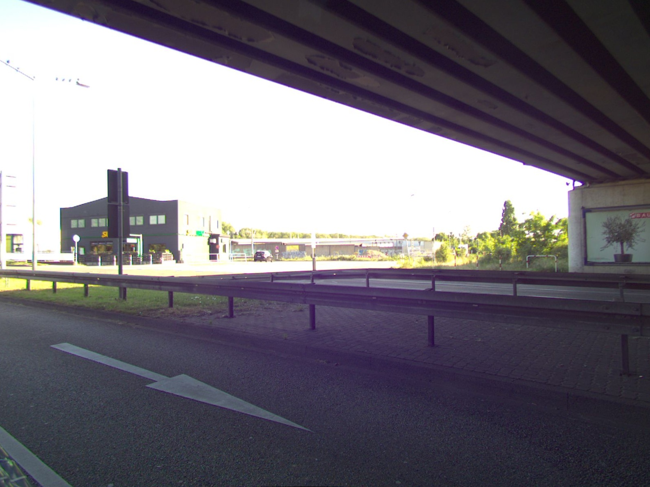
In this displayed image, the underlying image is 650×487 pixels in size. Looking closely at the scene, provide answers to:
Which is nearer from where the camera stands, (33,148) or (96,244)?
(33,148)

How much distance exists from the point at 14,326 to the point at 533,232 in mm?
53607

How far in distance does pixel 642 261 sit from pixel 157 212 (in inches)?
1762

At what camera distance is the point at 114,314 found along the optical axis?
850cm

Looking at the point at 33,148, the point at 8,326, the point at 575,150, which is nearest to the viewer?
the point at 8,326

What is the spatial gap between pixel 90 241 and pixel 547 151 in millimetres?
51327

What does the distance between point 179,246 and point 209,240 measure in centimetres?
684

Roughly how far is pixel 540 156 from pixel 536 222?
36152mm

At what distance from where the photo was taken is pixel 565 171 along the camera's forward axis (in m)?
19.3

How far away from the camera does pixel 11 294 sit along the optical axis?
12.3 metres

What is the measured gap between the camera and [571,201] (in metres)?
22.3

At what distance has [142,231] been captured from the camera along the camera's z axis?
158 feet

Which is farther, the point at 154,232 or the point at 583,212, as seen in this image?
the point at 154,232

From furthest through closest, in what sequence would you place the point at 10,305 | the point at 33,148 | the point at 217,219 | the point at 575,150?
1. the point at 217,219
2. the point at 33,148
3. the point at 575,150
4. the point at 10,305

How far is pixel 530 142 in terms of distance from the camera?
14302 millimetres

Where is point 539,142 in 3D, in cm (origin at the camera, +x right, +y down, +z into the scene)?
(788, -364, 1533)

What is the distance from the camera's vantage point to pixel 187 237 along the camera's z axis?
159ft

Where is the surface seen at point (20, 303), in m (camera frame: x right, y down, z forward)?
(-8.66, 1.65, 11.15)

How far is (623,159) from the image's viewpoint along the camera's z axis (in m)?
19.7

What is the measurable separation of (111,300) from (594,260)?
2230cm

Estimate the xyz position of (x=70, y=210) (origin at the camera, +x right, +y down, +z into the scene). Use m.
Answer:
(-33.06, -4.13, 51.16)

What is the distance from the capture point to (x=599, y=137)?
13816 mm

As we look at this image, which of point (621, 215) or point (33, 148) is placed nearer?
point (33, 148)
